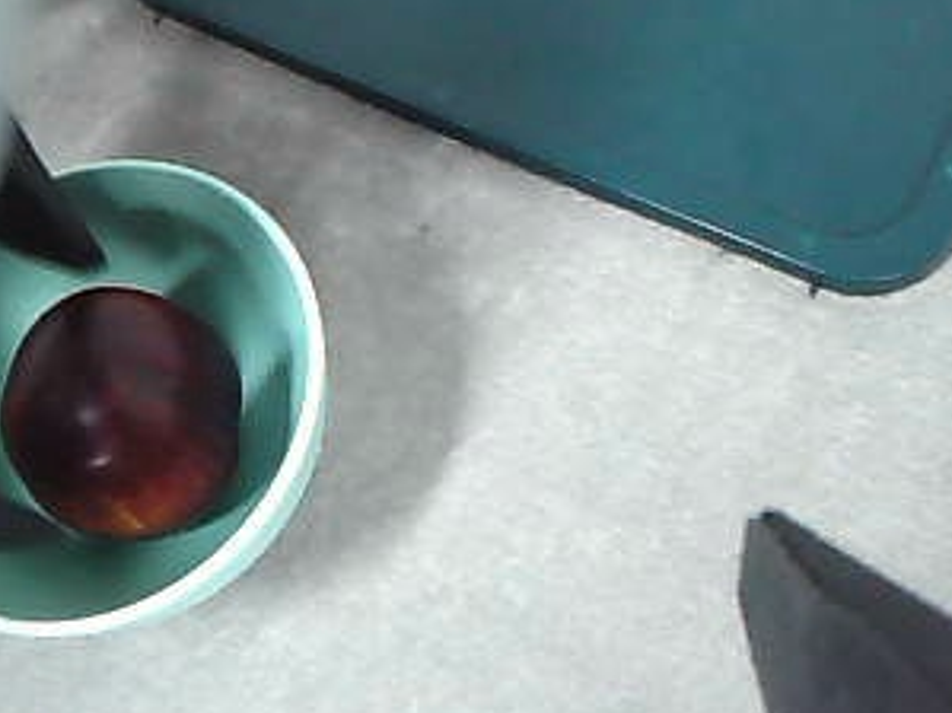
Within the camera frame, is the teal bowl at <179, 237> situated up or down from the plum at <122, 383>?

up

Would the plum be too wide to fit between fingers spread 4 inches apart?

no

